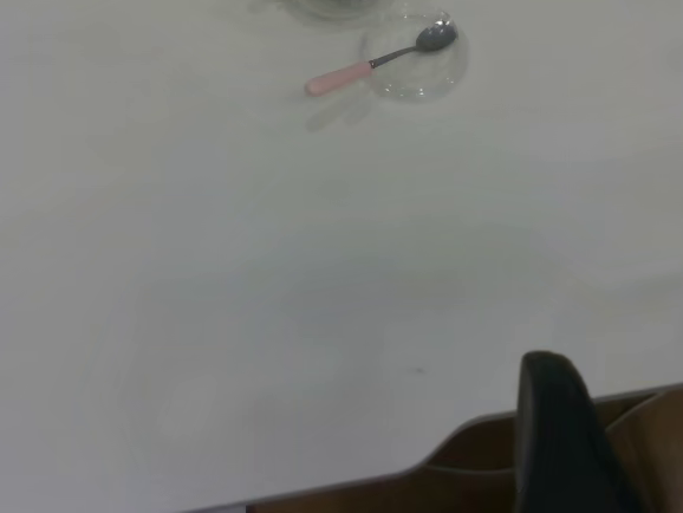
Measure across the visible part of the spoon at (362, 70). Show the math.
True span ≈ 13.3 cm
Endpoints: (310, 95), (455, 28)
Apparent span = √((455 − 310)² + (95 − 28)²) = 160 px
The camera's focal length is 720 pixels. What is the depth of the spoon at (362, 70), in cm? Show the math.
Depth = focal length × true span ÷ apparent span = 720 × 13.3 ÷ 160 = 59.9 cm
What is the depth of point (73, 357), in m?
0.492
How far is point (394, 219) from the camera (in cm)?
53.0
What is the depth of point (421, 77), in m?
0.583
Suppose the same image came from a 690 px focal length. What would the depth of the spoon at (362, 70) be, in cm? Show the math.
Depth = focal length × true span ÷ apparent span = 690 × 13.3 ÷ 160 = 57.4 cm
